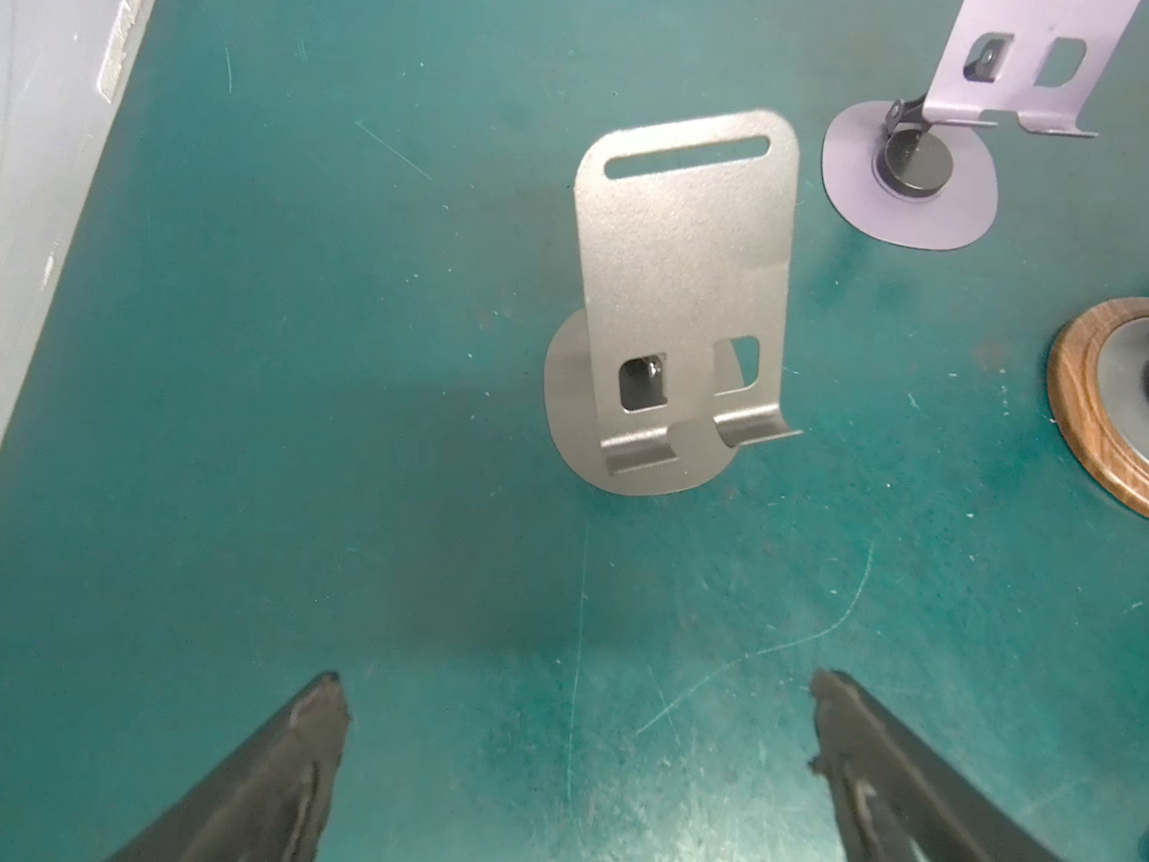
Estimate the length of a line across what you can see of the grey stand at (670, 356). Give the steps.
Actual span: about 12.1 cm
Opposite edges: (669, 491), (672, 123)
Span in the image = sqrt((672 - 669)^2 + (491 - 123)^2) = 368 px
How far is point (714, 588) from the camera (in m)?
0.186
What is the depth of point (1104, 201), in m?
0.242
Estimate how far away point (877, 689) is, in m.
0.176
